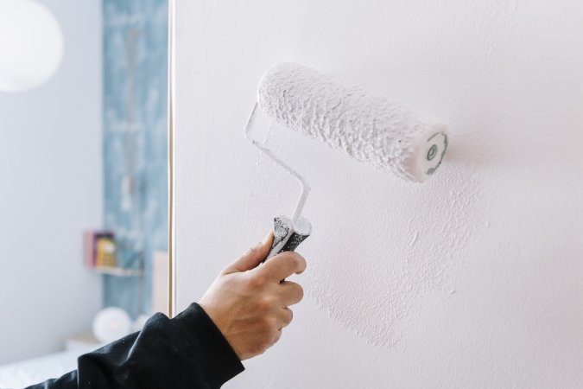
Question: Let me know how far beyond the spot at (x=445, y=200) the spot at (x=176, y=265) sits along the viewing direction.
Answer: ~337 millimetres

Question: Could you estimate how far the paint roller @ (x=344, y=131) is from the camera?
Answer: ~1027 millimetres

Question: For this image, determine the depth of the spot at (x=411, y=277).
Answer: ~1096 millimetres

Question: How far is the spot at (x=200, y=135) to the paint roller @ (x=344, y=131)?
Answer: ~366 millimetres

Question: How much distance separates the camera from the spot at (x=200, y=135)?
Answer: ~1333 millimetres

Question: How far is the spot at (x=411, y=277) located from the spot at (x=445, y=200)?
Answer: ~109 millimetres

